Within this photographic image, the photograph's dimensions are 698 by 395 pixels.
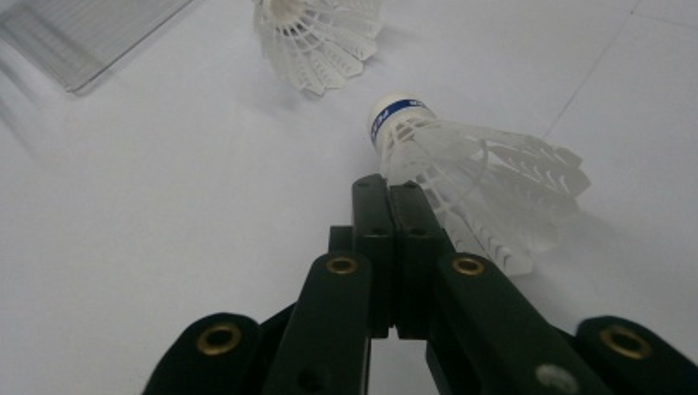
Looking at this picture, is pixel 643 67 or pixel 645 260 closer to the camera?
pixel 645 260

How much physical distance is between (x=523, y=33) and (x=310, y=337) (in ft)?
0.626

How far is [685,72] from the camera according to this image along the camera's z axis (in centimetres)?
15.6

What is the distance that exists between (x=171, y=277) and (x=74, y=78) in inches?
6.84

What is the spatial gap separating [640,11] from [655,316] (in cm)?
14.8

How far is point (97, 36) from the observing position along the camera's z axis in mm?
261

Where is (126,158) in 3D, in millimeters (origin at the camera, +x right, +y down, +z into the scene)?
(-119, -21, 200)

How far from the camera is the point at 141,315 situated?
154 millimetres

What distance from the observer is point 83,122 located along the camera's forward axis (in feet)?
0.728

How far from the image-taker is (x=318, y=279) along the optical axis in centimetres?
6.9

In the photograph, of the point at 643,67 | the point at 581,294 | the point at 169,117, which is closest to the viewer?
the point at 581,294

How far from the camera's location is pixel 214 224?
0.168 meters

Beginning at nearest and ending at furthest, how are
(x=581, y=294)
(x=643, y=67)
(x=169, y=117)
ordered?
(x=581, y=294) < (x=643, y=67) < (x=169, y=117)

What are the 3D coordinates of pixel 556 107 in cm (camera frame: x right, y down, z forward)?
(9.1, -3.9, 16.1)

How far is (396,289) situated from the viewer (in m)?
0.083

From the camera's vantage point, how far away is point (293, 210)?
163 millimetres

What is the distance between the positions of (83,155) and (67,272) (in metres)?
0.071

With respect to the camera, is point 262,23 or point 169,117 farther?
point 169,117

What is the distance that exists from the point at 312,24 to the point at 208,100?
73 millimetres

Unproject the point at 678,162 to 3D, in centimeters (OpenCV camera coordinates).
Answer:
(12.5, -1.3, 13.9)

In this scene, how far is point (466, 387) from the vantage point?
0.061 metres

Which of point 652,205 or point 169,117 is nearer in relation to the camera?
point 652,205

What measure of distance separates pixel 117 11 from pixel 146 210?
184 millimetres
